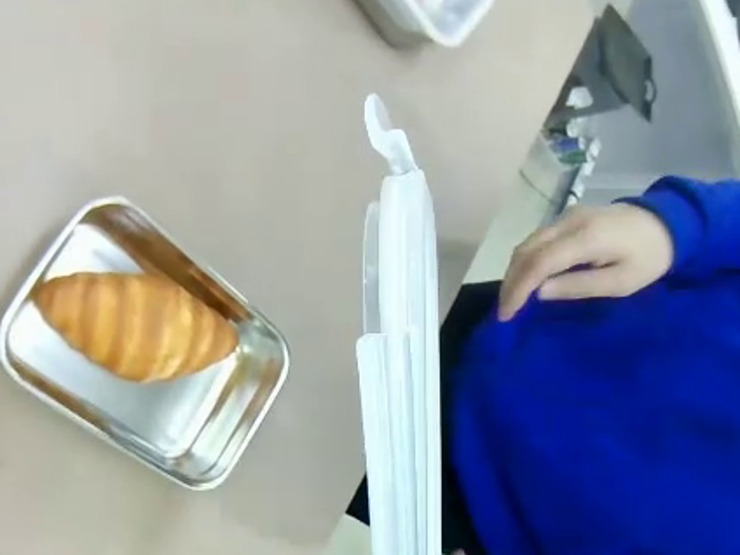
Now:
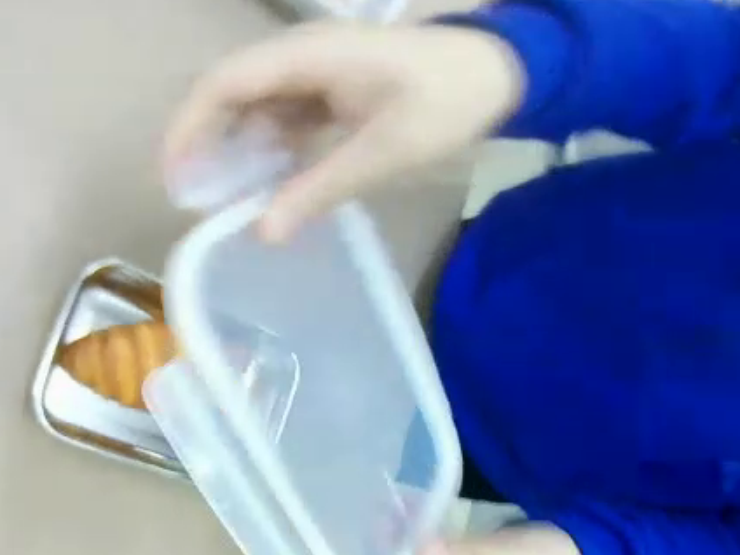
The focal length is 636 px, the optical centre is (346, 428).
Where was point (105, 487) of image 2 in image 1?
[49, 447]
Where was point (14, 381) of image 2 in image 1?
out of view
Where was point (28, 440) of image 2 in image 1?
out of view
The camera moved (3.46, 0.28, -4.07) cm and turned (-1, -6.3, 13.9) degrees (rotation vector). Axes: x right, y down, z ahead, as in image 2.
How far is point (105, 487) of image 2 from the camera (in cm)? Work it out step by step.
Match in image 1: (49, 447)
Lens distortion: too large to triangulate
Estimated depth: about 44.3 cm
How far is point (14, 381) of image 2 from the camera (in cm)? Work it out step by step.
Match in image 1: out of view, so can't triangulate
Estimated depth: about 40.8 cm
